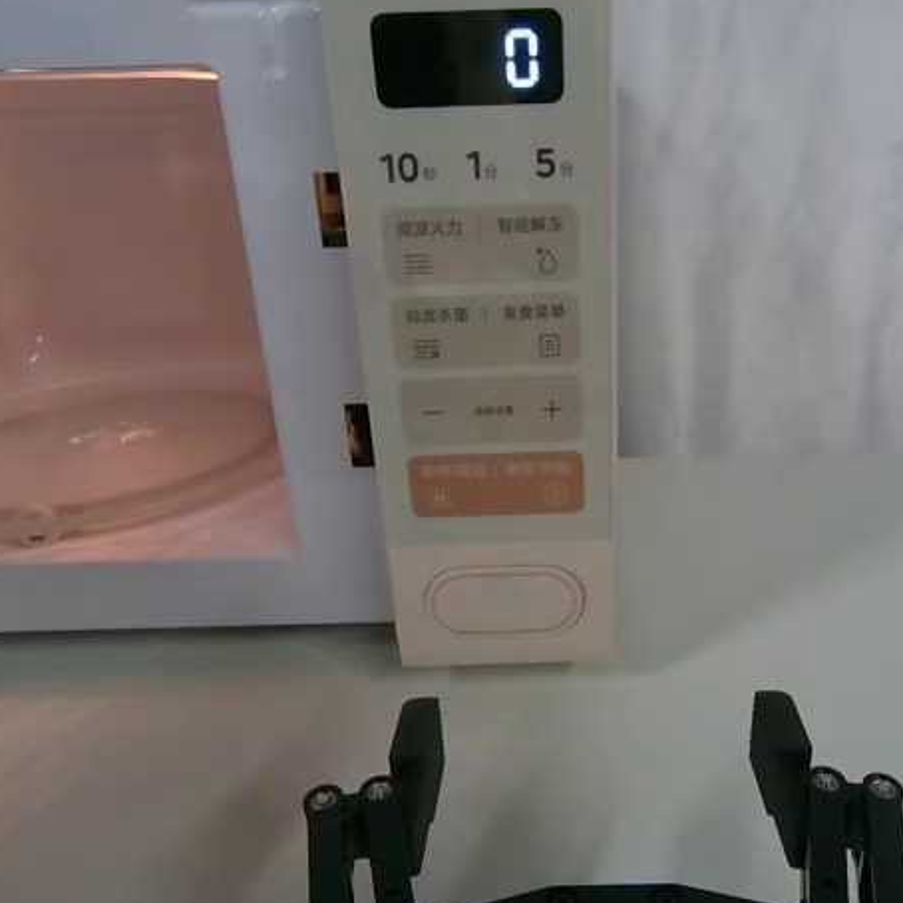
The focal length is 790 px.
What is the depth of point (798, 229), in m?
0.528
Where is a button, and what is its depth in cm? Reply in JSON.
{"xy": [474, 601], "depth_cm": 27.9}
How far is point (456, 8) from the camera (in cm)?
20.8
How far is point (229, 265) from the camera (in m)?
0.533
